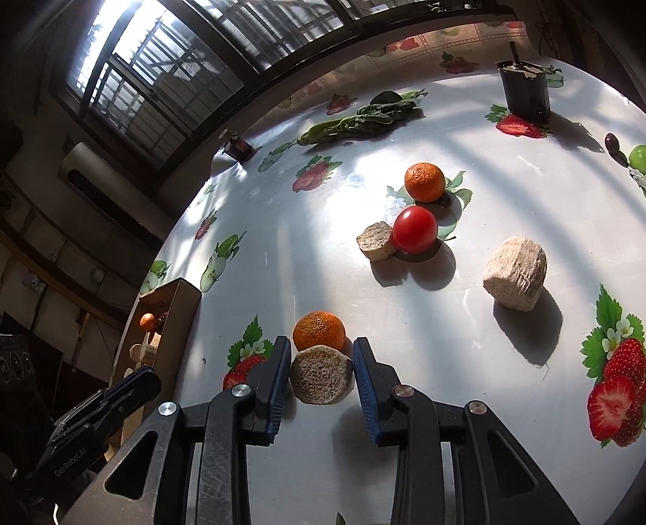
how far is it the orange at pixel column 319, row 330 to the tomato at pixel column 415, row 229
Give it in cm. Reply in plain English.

The actual distance between the orange at pixel column 319, row 330 and the tomato at pixel column 415, row 229 is close to 8.5 cm.

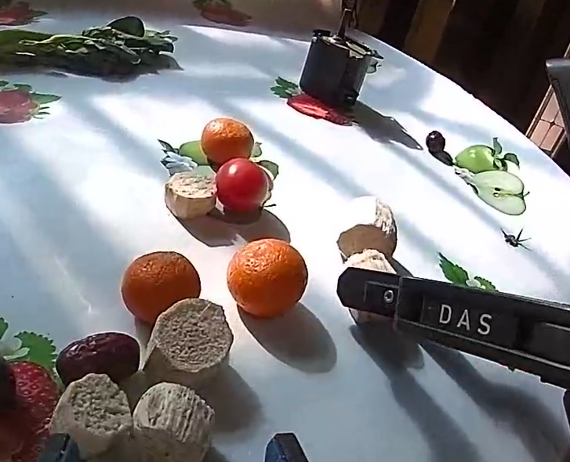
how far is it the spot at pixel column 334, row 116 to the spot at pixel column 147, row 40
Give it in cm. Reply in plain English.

The actual distance between the spot at pixel column 334, row 116 and the spot at pixel column 147, row 40 is close to 18.1 cm.

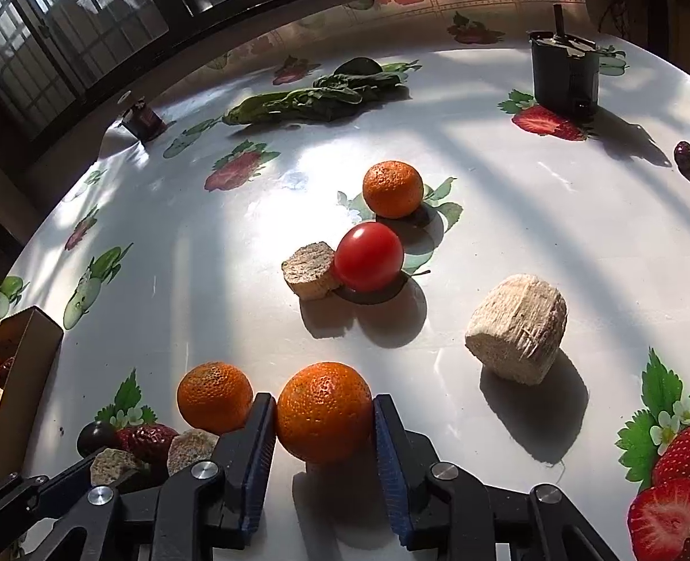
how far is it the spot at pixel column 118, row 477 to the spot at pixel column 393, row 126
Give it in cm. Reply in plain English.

The actual distance between the spot at pixel column 118, row 477 and the spot at pixel column 393, row 126 is close to 28.7 cm.

